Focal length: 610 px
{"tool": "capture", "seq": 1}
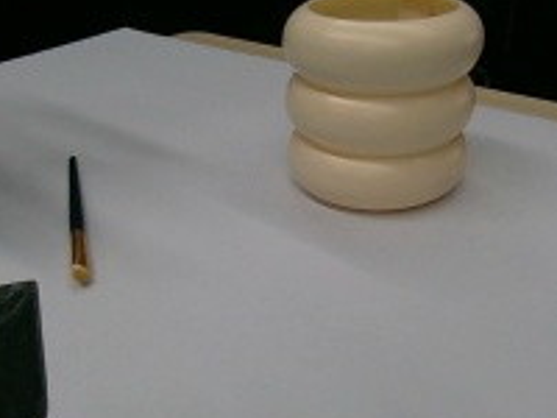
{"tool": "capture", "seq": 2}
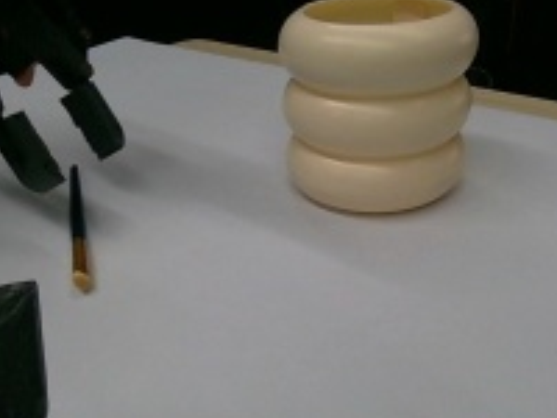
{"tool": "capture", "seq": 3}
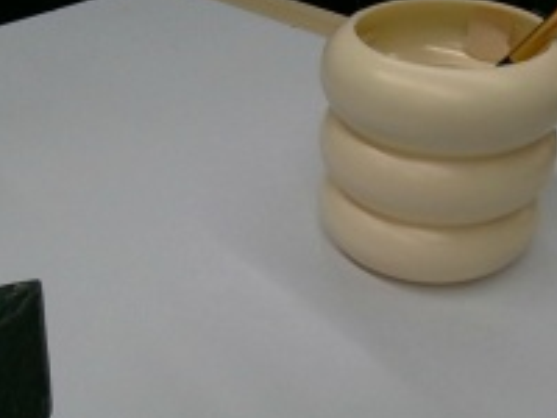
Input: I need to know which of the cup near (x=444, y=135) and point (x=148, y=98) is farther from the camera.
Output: point (x=148, y=98)
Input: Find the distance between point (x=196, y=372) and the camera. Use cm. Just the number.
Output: 23.6
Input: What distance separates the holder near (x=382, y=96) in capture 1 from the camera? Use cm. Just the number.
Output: 29.7
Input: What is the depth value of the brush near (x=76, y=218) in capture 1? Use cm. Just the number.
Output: 32.7
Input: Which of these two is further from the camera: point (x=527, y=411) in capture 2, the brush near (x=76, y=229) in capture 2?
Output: brush near (x=76, y=229) in capture 2
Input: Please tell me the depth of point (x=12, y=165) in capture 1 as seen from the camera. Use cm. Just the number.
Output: 40.5
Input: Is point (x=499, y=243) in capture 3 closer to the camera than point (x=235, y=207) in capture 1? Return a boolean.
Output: True
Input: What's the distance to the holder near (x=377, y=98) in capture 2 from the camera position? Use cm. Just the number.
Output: 29.8
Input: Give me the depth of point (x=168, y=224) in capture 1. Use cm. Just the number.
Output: 33.0
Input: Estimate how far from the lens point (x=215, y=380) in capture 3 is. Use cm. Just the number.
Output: 23.3
